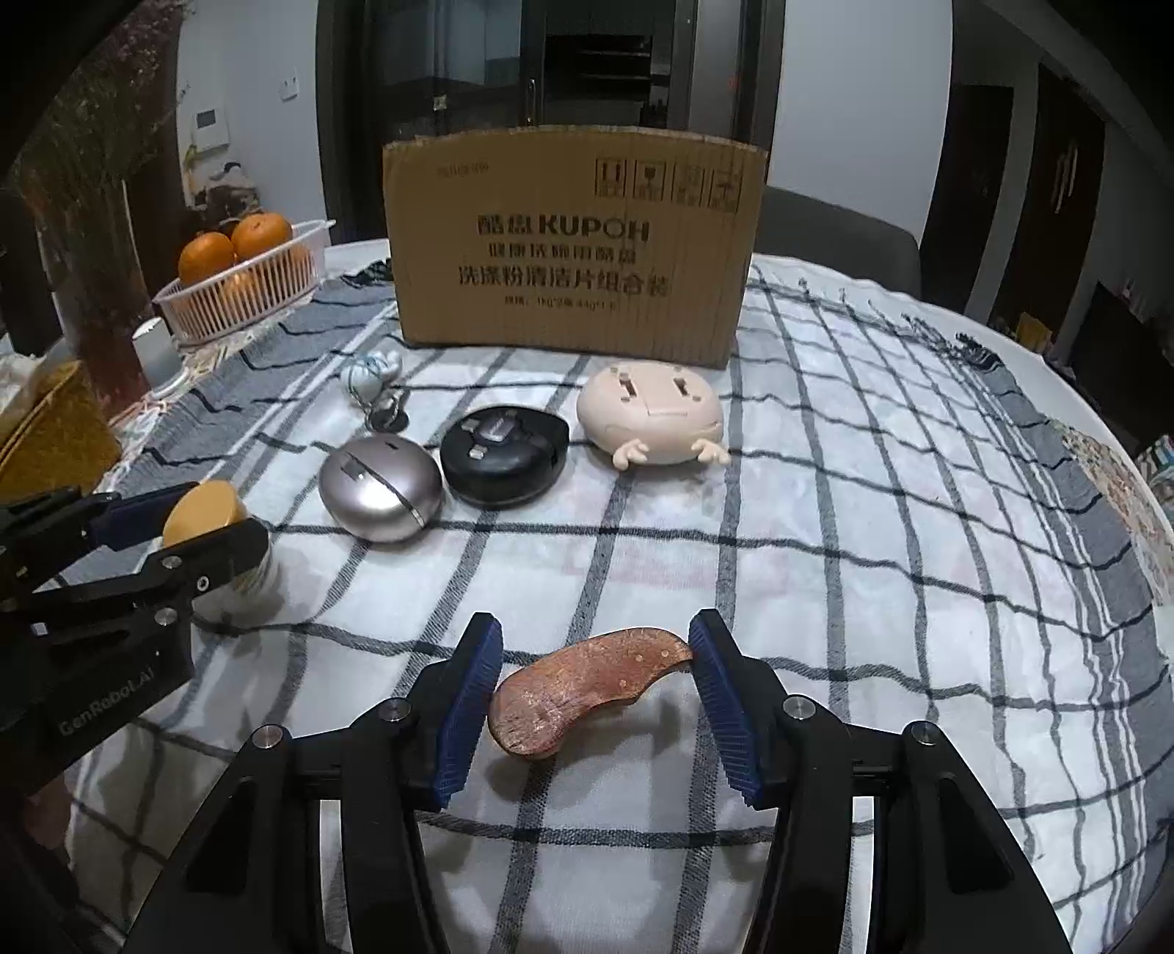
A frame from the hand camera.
- which is narrower irl: the cardboard box located at x=552, y=236 or the black round case located at x=503, y=455?
- The black round case
- Hey, can you tell me if the pale pink round toy is wider than 6 inches? (Y/N)
- N
- Compared with the black round case located at x=503, y=455, is the cardboard box located at x=552, y=236 down or up in the picture?
- Up
